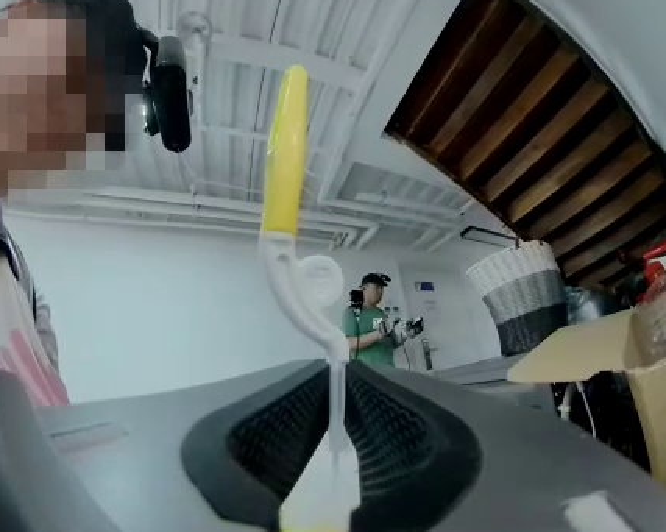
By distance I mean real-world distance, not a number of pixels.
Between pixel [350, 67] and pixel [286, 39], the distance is 43 centimeters.
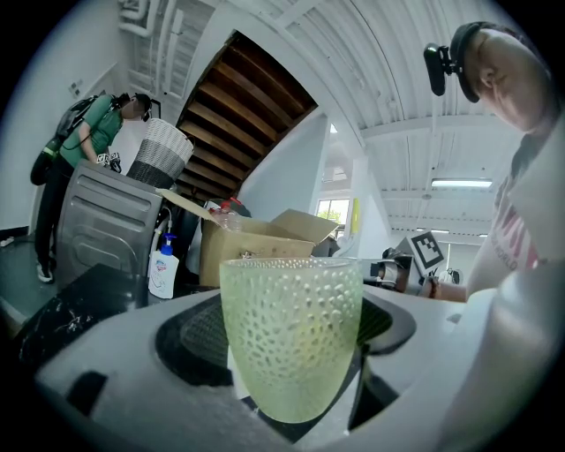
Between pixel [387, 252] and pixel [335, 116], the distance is 178 centimeters.
